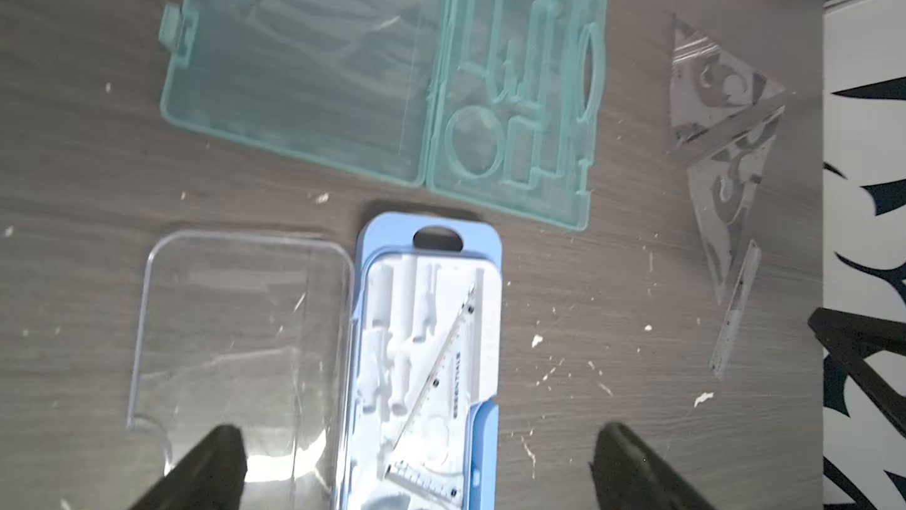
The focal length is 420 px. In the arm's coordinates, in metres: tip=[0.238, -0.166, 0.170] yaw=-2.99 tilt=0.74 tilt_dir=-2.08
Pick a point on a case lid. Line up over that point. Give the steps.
Case lid: at (244, 323)
Spot straight below the gripper: (269, 337)
Gap right in the image: about -0.013 m
Gap up in the image: about 0.007 m
Image right, in the arm's axes = (cos(yaw), sin(yaw)) = (cos(-2.99), sin(-2.99)) = (-0.989, -0.151)
Image up, in the arm's axes = (-sin(yaw), cos(yaw)) = (0.151, -0.989)
Move = gap right * image right + gap up * image up = -0.013 * (-0.989, -0.151) + 0.007 * (0.151, -0.989) = (0.014, -0.005) m
New position = tip + move = (0.238, -0.166) + (0.014, -0.005) = (0.252, -0.171) m
Distance to move = sqrt(0.014^2 + (-0.005)^2) = 0.015 m
Lined up before the move (within 0.02 m)? 0.015 < 0.02, so yes
